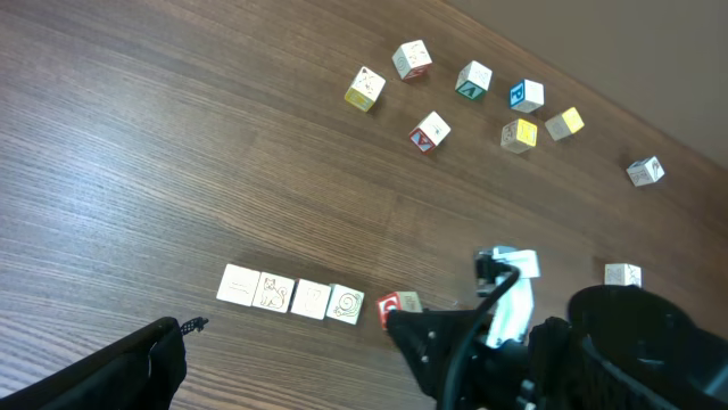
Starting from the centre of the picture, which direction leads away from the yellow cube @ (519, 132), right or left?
Left.

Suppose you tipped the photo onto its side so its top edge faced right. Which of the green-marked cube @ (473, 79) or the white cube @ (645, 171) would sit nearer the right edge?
The green-marked cube.

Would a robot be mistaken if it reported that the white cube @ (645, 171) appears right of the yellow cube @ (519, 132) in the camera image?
No.

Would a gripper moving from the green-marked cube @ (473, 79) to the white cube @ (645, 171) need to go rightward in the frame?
Yes.

